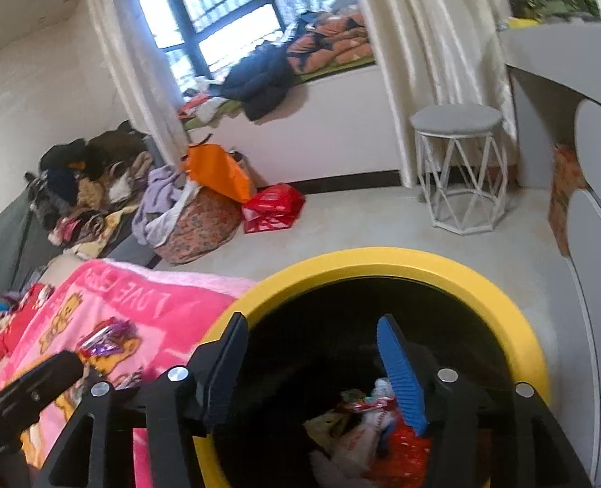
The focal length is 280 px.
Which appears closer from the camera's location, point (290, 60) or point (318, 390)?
point (318, 390)

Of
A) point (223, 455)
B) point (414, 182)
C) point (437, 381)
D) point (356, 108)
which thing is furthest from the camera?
point (356, 108)

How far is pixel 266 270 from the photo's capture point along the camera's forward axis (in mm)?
1242

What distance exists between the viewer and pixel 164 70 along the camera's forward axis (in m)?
1.611

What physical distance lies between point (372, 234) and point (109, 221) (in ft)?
5.106

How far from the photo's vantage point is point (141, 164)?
1622mm

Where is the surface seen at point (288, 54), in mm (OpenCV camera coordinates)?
(-70, -946, 1157)

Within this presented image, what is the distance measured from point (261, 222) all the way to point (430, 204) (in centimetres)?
89.1

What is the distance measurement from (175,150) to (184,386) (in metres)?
1.948

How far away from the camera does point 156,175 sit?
1.448 m

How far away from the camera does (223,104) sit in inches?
59.22

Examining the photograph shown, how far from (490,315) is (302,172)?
151.0 centimetres

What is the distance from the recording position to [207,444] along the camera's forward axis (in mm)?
156

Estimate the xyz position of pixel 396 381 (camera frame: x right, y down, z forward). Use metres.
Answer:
(0.033, 0.048, 0.085)

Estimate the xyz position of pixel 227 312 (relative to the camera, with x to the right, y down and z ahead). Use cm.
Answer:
(-6.8, 6.2, 24.6)

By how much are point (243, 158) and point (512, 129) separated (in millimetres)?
1501

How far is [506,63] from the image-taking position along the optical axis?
678 millimetres

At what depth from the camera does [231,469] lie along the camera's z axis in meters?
0.153

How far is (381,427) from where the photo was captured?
11.52 inches

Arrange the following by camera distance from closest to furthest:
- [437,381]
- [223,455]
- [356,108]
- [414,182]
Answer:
[437,381], [223,455], [414,182], [356,108]

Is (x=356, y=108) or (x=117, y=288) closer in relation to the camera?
(x=117, y=288)

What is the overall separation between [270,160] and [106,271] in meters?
1.278

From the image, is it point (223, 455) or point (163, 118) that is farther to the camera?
point (163, 118)
